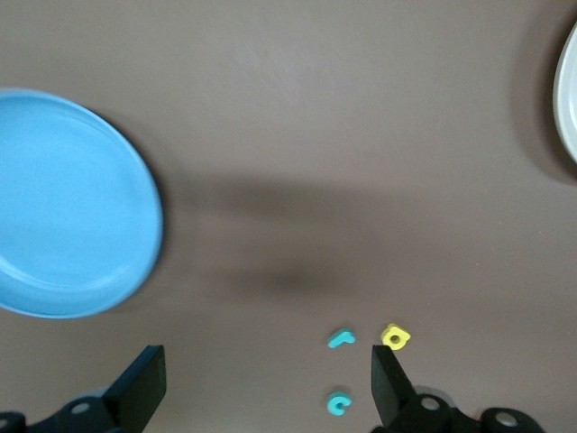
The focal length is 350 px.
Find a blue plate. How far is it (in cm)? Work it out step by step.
Position in the image: (81, 211)
Edge pixels: (81, 106), (81, 316)
Size in pixels = 316 - 106 = 210 px
Real size ≈ 18.5 cm
Distance = focal length × real size / size in pixels = 350 × 18.5 / 210 = 30.8 cm
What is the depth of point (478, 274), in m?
0.355
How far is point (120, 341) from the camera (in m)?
0.356
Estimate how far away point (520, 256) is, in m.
0.351
